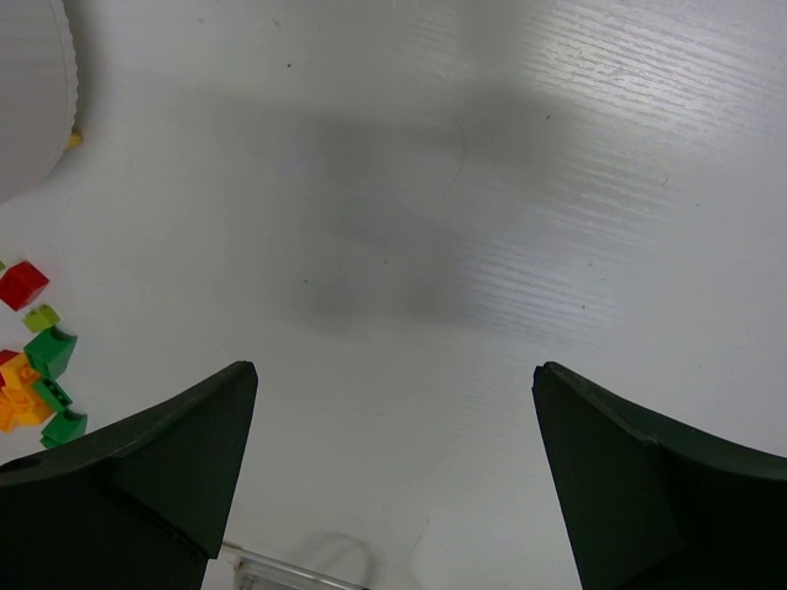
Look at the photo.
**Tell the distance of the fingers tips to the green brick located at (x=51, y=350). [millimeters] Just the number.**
227

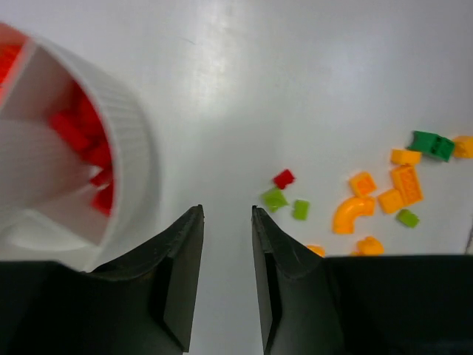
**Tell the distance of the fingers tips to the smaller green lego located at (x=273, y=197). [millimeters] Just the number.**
95

